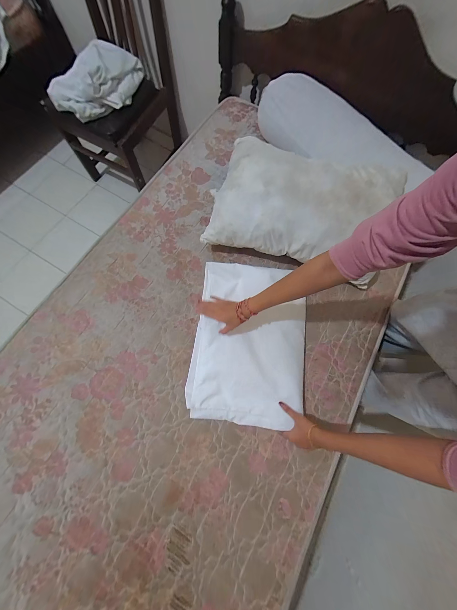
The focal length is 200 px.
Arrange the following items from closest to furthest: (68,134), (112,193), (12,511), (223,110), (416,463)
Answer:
(416,463)
(12,511)
(223,110)
(68,134)
(112,193)

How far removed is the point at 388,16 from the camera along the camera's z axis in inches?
23.56

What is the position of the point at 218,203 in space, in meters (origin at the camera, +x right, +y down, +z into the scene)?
(-0.032, -0.317, 0.638)

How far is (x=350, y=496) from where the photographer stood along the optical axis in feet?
2.933

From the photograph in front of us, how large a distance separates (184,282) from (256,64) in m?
0.887

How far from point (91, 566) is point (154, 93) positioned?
1777mm

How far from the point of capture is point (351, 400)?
1.988 feet

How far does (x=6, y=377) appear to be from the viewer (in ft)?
1.919

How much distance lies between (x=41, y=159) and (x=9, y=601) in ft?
6.980

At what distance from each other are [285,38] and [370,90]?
347mm

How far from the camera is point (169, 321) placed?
0.661 meters

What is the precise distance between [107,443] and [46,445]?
0.156 m

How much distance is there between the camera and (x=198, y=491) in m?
0.535

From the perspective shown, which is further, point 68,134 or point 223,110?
point 68,134

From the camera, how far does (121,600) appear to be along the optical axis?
0.462 m

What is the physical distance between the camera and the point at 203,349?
62.1 centimetres

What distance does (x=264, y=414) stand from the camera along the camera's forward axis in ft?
1.866

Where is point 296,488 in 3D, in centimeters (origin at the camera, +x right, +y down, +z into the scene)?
(18.2, 48.8, 54.4)

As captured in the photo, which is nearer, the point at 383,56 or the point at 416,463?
the point at 416,463

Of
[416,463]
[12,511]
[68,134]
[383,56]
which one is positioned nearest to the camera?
[416,463]

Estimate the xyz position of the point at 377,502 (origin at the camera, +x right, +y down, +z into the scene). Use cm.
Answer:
(62.3, 82.6, 85.6)

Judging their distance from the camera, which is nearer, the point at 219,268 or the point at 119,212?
the point at 219,268

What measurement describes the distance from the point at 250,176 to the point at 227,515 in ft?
2.973
